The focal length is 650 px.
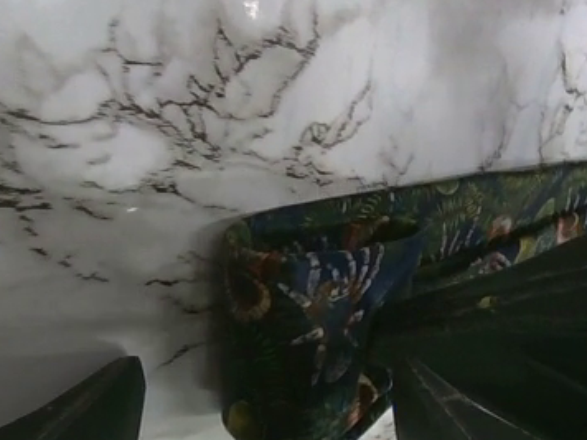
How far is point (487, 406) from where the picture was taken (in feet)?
0.542

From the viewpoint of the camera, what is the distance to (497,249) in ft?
0.790

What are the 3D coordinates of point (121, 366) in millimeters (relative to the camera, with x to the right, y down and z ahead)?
(-37, 31, 135)

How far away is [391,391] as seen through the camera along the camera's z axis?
157 mm

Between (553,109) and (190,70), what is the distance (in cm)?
16.8

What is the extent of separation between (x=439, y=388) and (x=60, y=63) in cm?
9.2

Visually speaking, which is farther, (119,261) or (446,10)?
(446,10)

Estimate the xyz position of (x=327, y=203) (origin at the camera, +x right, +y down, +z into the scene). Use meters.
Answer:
(0.009, -0.004, 0.180)

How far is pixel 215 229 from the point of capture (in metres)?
0.157

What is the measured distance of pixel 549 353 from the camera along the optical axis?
146 millimetres

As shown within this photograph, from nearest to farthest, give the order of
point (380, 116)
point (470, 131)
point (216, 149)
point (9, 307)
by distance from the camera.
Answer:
point (9, 307) < point (216, 149) < point (380, 116) < point (470, 131)

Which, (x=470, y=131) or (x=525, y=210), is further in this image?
(x=525, y=210)

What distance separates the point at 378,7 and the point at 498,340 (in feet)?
0.297

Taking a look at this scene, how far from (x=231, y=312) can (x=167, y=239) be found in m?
0.022

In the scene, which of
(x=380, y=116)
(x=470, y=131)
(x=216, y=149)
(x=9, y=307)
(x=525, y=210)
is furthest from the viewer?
(x=525, y=210)

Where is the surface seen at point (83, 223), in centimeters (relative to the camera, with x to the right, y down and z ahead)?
(-4.3, 0.1, 13.2)

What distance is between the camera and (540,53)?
0.776ft

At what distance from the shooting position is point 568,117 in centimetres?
26.5

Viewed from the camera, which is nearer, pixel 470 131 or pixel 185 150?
pixel 185 150

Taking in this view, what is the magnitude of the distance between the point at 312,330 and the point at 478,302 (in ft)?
0.140

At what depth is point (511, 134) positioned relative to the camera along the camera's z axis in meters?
0.239

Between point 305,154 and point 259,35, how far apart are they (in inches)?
1.31

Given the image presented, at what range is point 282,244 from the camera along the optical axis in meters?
0.163
